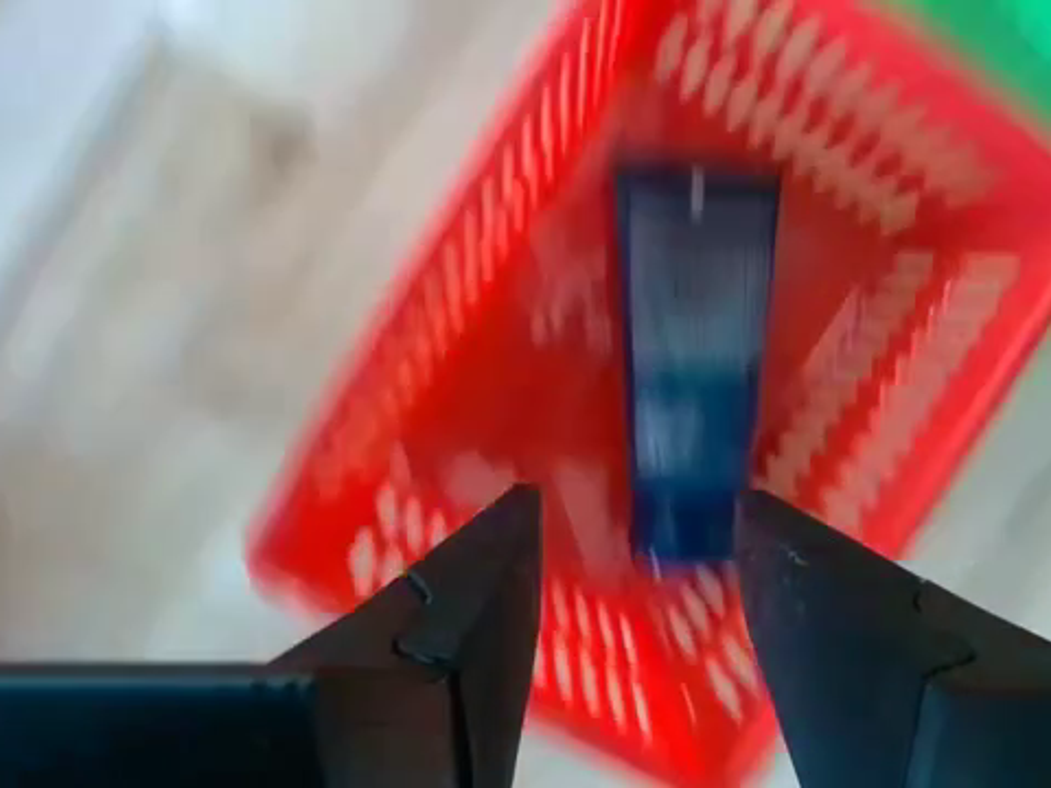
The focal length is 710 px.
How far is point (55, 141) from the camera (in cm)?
16.6
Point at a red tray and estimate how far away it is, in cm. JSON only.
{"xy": [520, 349], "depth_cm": 17.8}
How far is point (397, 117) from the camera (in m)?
0.18
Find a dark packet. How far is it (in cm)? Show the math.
Pixel: (693, 349)
Edges: (696, 165), (696, 568)
Apparent span = 568 - 165 = 403 px
Physical span: about 9.0 cm
Depth = focal length * physical span / apparent span = 710 * 9.0 / 403 = 15.9 cm
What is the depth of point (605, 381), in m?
0.18
